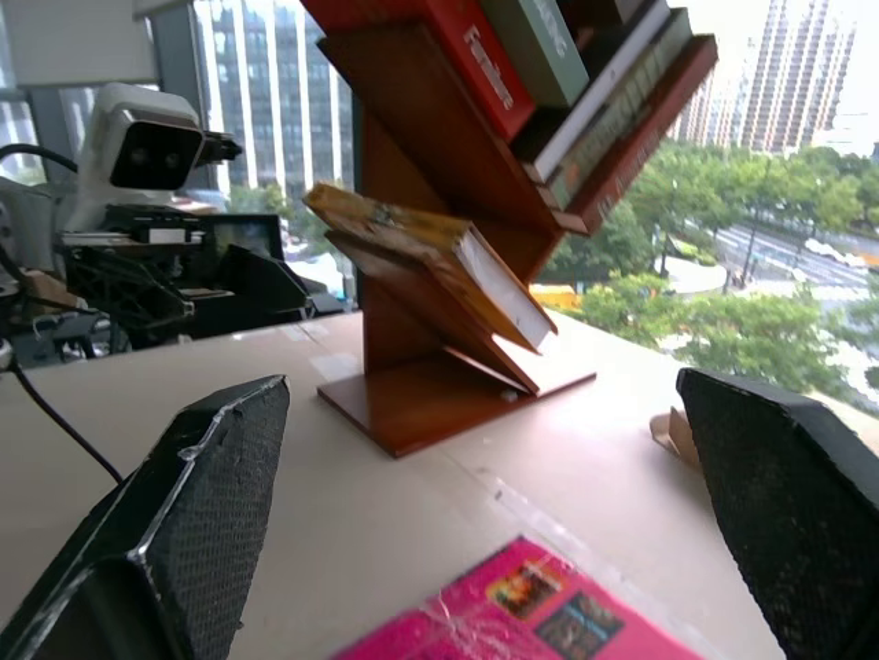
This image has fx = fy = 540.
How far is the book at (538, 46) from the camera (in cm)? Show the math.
Physical span ≈ 4.4 cm
Endpoints: (513, 59), (568, 32)
Apparent span = √((568 − 513)² + (59 − 32)²) = 61 px
Distance from the camera = focal length × physical span ÷ apparent span = 540 × 4.4 ÷ 61 = 39.0 cm
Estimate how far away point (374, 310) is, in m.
0.609
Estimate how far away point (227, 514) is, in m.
0.075
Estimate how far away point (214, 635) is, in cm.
6.9
